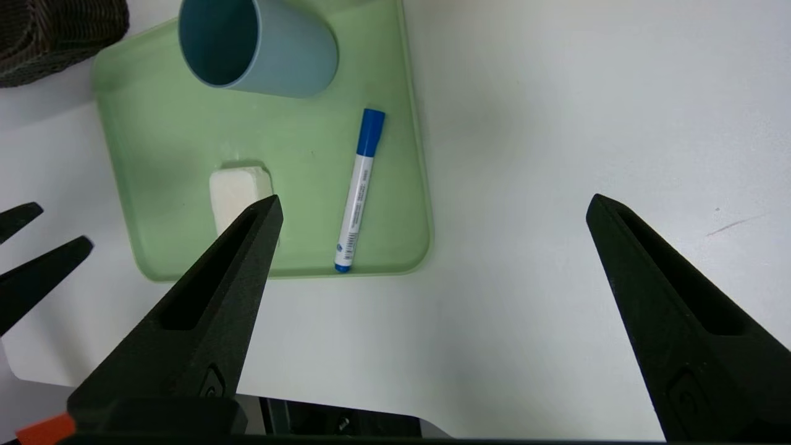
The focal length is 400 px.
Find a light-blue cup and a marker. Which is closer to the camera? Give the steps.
Light-blue cup: at (259, 48), depth ≈ 24.7 cm
Marker: at (372, 116), depth ≈ 32.4 cm
Comparison: 24.7 < 32.4
Answer: light-blue cup
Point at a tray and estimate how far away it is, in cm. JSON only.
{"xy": [188, 128], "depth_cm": 42.4}
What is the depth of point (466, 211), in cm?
32.4
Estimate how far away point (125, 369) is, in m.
0.064
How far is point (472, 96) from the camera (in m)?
0.308
